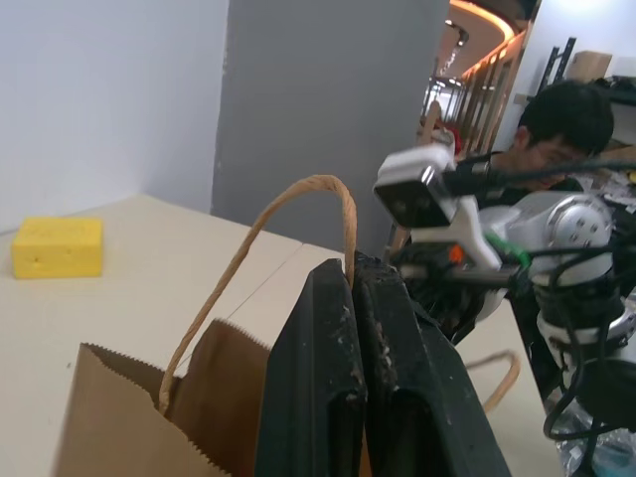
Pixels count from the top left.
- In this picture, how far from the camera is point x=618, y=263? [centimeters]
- About 28.4 centimeters from the camera.
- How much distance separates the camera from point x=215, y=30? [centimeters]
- The camera is 85.2 centimeters from point x=215, y=30.
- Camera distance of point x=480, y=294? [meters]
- The depth is 0.227 meters.
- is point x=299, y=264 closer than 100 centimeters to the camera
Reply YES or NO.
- YES
